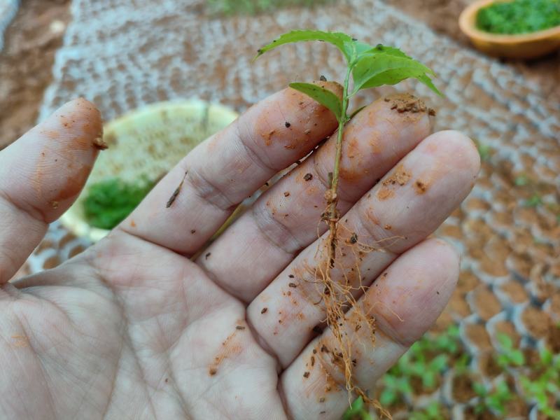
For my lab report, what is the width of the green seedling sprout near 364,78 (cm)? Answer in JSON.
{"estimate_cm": 5.0}

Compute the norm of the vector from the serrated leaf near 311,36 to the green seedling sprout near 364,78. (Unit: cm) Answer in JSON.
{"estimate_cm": 1.8}

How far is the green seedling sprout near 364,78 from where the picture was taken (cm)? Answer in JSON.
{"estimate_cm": 19.3}

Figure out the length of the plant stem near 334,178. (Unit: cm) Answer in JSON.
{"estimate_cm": 5.5}

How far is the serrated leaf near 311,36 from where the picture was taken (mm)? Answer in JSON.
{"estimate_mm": 191}

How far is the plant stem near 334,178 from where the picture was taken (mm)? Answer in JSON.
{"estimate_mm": 193}

